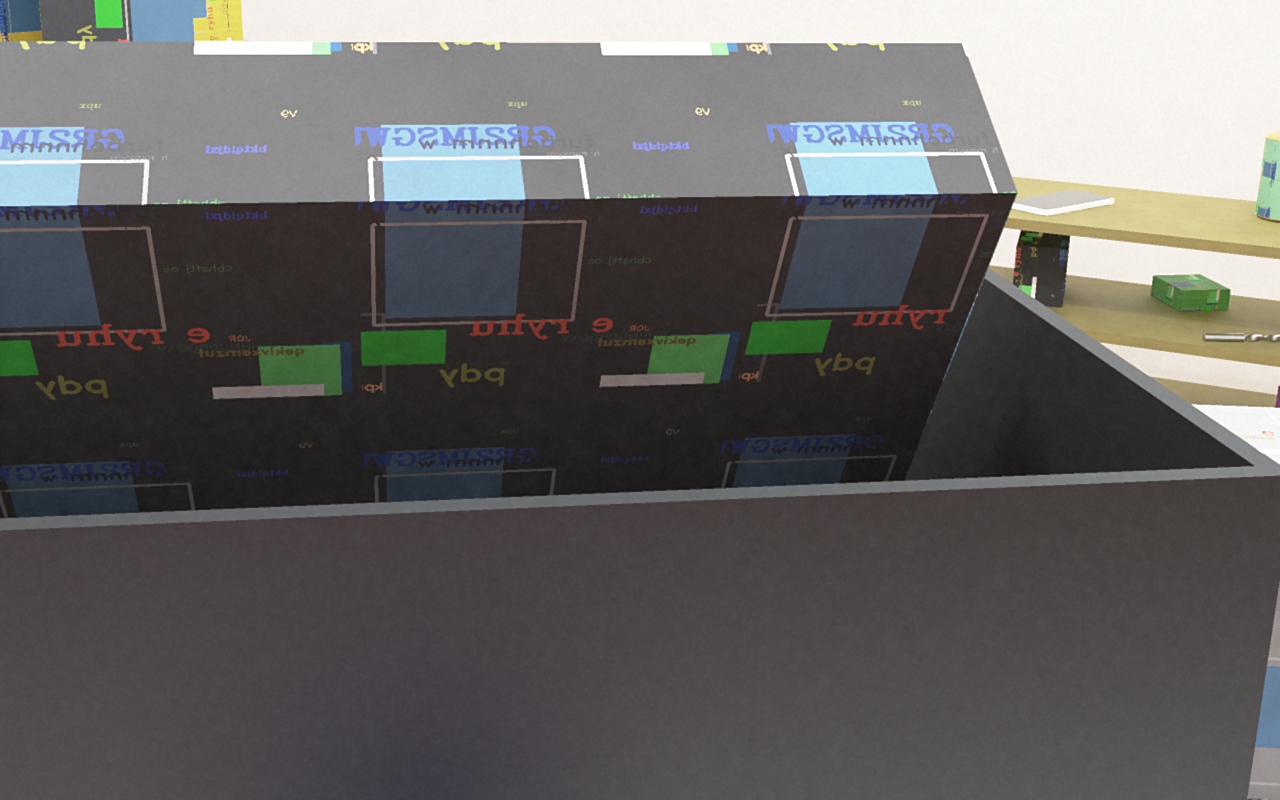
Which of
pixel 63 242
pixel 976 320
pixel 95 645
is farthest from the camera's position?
pixel 976 320

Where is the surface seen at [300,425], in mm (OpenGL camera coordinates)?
(-93, -7, -475)

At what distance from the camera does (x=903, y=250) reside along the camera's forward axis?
0.449m

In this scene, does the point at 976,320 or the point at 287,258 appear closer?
the point at 287,258

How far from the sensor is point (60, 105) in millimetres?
419

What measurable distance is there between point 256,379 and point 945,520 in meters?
0.192

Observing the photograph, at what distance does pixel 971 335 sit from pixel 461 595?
0.833 ft

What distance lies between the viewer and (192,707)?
35.1 centimetres

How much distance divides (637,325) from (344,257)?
3.21 inches

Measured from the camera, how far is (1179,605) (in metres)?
0.383

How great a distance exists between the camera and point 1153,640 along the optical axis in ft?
1.263

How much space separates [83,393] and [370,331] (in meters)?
0.078

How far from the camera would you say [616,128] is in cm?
43.6

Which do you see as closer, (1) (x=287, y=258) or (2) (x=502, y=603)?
(2) (x=502, y=603)

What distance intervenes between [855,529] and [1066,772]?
8.2 cm

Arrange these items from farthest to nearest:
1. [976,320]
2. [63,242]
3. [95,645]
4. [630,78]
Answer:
[976,320] > [630,78] > [63,242] > [95,645]

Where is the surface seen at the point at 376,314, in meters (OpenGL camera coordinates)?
(-0.068, 0.022, -0.443)

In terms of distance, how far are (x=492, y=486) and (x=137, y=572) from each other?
0.178 metres

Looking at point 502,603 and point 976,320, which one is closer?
point 502,603

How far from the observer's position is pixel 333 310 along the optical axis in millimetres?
439

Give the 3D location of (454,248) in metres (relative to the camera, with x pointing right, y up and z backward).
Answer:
(-0.046, 0.037, -0.427)

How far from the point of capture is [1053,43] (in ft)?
9.965

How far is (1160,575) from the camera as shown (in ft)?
1.247
